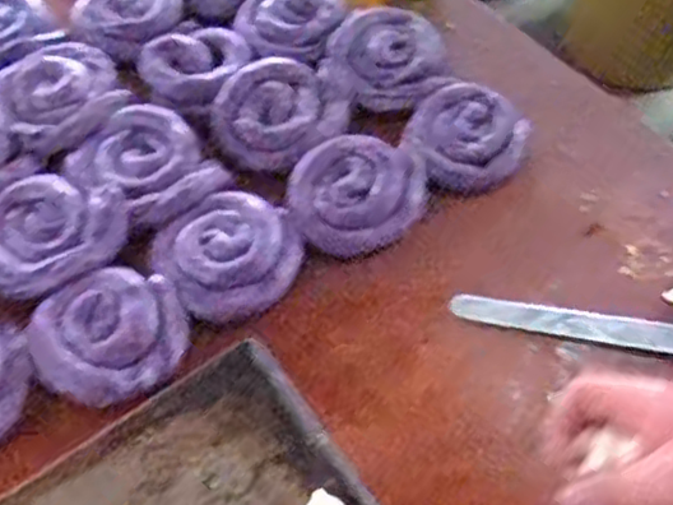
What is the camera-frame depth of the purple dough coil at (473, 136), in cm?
75.2
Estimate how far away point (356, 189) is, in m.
0.69
